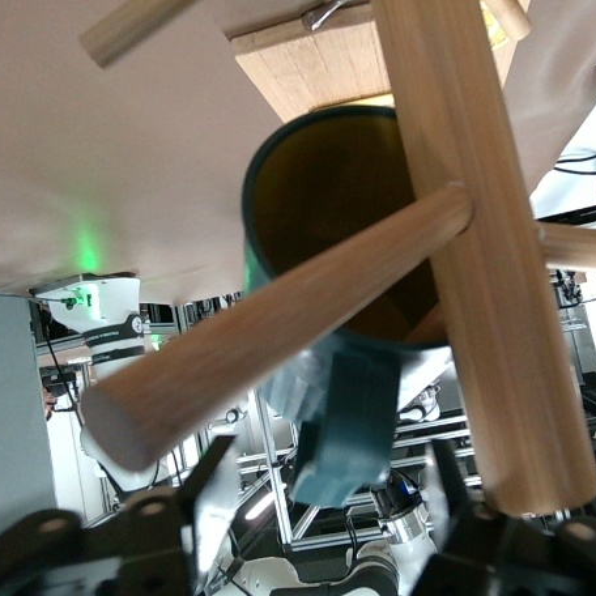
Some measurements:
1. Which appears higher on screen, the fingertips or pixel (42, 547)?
In the image, the fingertips appear higher than pixel (42, 547).
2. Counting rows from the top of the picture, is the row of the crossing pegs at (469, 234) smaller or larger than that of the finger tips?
The row number is smaller for the crossing pegs at (469, 234).
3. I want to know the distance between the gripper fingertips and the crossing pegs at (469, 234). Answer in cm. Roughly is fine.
The fingertips are 10 cm from the crossing pegs at (469, 234).
